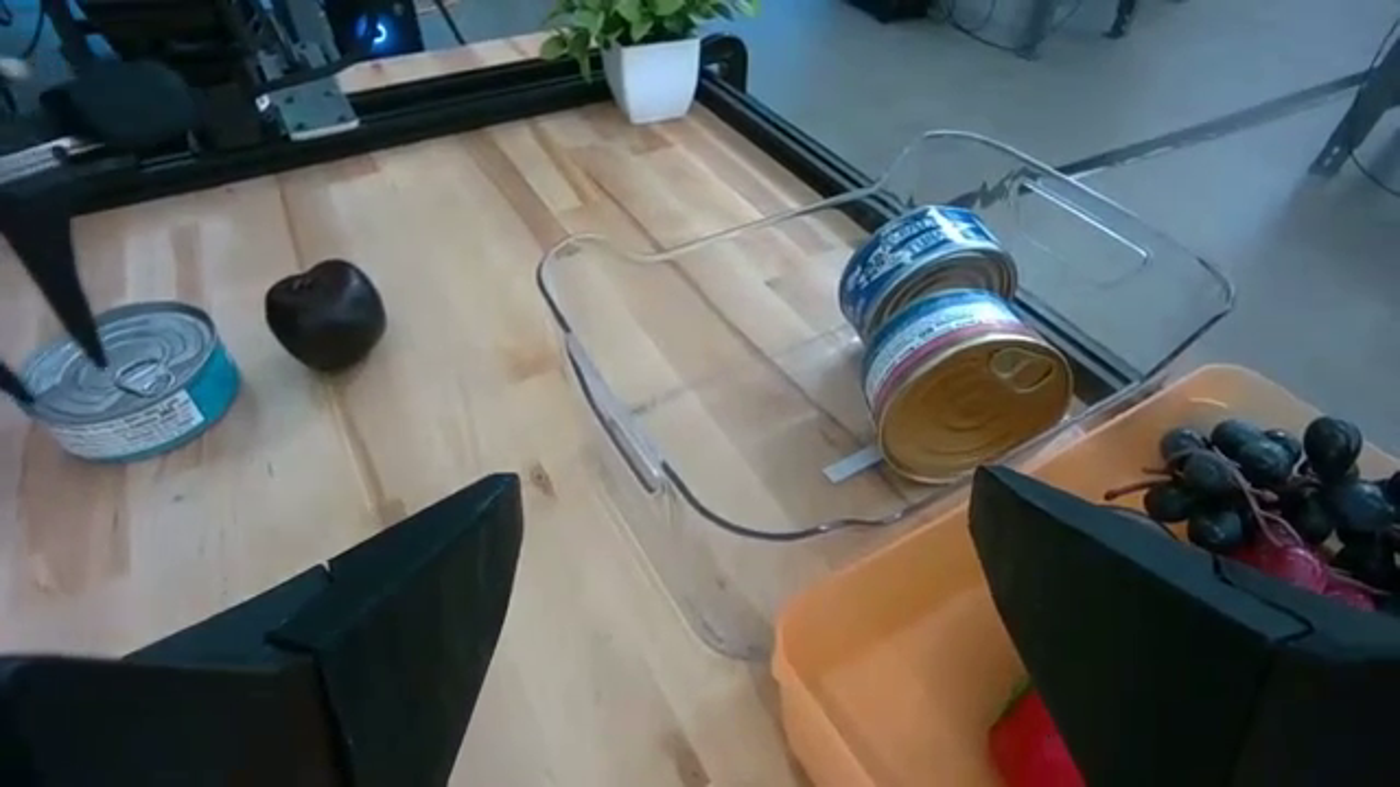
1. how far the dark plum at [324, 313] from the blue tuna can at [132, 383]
Around 0.090 m.
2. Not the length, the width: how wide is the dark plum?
The dark plum: about 0.054 m.
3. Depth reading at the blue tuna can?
0.333 m or so.
